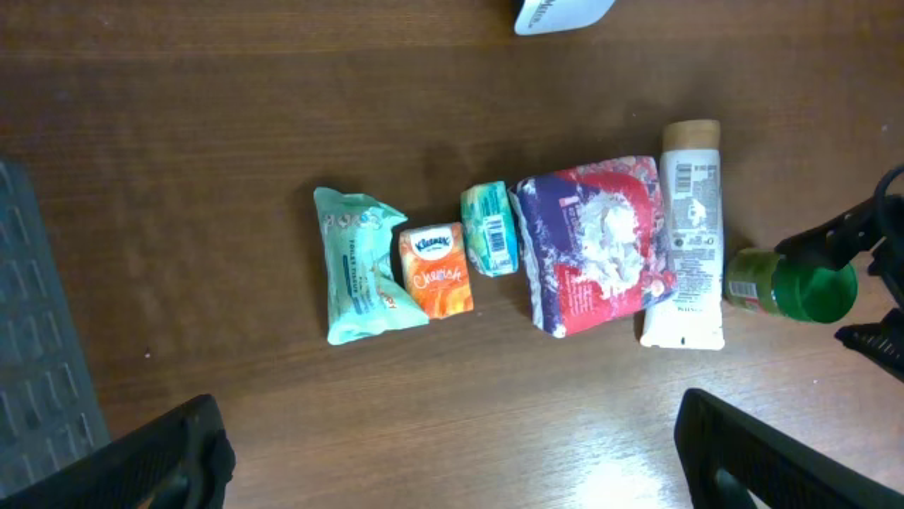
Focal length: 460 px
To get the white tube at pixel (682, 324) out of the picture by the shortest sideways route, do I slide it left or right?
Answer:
Right.
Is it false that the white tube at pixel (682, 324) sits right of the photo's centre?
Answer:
No.
